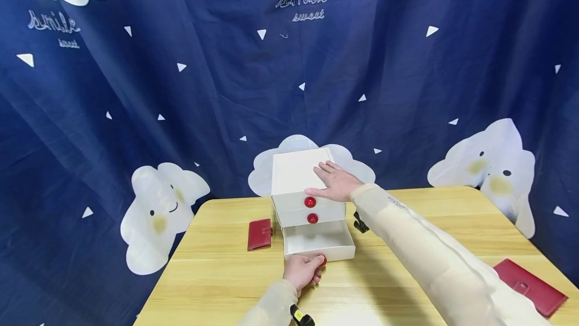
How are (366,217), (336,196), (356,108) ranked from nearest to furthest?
1. (366,217)
2. (336,196)
3. (356,108)

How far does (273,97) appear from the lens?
2.049 ft

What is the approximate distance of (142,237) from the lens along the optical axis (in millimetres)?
583

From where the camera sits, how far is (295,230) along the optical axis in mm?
680

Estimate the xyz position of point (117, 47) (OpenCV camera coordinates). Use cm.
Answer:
(-43.2, -32.3, 54.4)

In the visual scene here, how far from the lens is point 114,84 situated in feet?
1.920

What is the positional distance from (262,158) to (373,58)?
47.1 centimetres

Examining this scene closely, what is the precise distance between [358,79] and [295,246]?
54.2 centimetres

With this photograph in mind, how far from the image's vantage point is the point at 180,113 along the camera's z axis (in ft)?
2.154

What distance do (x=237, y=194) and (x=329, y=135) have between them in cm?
45.0

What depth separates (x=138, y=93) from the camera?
0.616 meters

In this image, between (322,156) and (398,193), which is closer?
(322,156)

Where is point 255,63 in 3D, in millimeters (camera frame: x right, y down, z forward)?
(-92, -296, 581)

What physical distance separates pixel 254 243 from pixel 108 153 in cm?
46.2

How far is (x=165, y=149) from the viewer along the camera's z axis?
0.721 metres

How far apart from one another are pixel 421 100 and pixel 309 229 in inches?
20.63

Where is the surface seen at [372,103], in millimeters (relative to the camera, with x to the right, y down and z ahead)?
(236, -189, 613)

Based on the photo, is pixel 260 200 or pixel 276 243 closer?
pixel 276 243

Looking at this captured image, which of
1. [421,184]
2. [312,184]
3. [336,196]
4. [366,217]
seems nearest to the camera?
[366,217]

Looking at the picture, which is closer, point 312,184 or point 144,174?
point 312,184

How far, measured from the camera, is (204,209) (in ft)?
2.750

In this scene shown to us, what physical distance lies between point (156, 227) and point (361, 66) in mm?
758

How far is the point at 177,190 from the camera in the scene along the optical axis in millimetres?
756
